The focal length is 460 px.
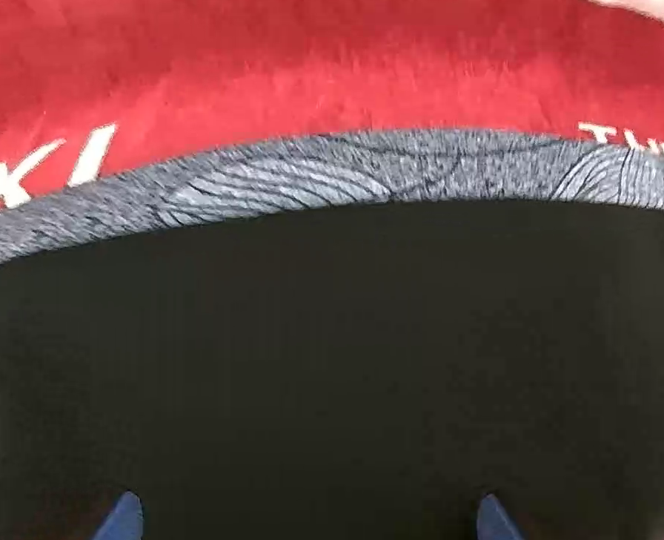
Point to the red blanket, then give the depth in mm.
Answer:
[230,44], 218 mm

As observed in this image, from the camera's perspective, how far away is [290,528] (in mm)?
111

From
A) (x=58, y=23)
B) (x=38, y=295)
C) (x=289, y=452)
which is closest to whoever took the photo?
(x=289, y=452)

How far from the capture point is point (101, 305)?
0.15m

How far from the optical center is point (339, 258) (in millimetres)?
156

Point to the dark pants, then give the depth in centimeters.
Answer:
[304, 393], 13.3 centimeters

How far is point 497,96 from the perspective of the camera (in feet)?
0.76

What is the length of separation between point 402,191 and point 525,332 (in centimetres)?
6.7

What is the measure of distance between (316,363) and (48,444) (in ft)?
0.31

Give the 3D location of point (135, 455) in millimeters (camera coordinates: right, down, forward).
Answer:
(-60, 55, 121)

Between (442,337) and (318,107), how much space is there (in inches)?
5.37

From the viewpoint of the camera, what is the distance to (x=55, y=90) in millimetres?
215

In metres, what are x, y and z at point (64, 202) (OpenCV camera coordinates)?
(-0.105, -0.032, 0.160)

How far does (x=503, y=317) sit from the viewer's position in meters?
0.15

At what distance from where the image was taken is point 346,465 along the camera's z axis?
0.400 feet

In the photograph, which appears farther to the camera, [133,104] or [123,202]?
[133,104]

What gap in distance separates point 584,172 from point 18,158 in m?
0.30

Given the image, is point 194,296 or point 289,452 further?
point 194,296

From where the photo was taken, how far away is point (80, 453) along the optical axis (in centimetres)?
12.0
